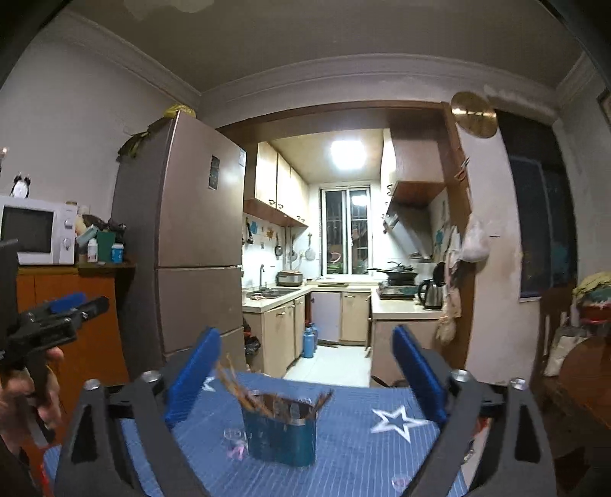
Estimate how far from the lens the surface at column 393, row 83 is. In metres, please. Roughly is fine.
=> 1.16 metres.
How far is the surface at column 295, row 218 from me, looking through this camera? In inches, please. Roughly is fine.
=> 114 inches.
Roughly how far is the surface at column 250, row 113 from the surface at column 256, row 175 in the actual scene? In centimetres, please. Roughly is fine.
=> 59 centimetres.
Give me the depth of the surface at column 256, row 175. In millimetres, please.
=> 1925 millimetres.
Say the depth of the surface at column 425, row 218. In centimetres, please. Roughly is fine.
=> 195 centimetres.
